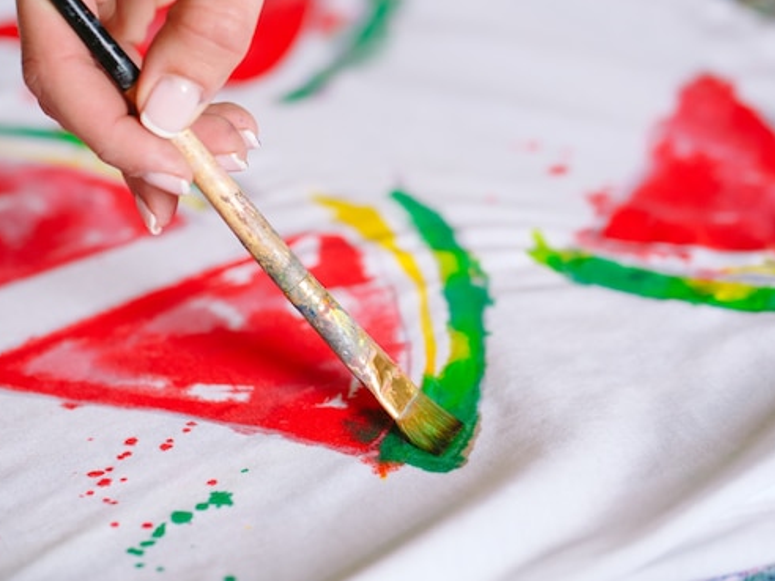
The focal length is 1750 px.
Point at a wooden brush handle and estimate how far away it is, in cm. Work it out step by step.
Pixel: (298, 281)
Edges: (175, 139), (405, 407)
Size in pixels = √((405 - 175)² + (407 - 139)²) = 353 px
Real size ≈ 9.0 cm
Distance = focal length × real size / size in pixels = 1750 × 9.0 / 353 = 44.6 cm
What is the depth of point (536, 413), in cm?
46.1
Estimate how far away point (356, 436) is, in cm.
45.8
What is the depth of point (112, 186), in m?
0.598
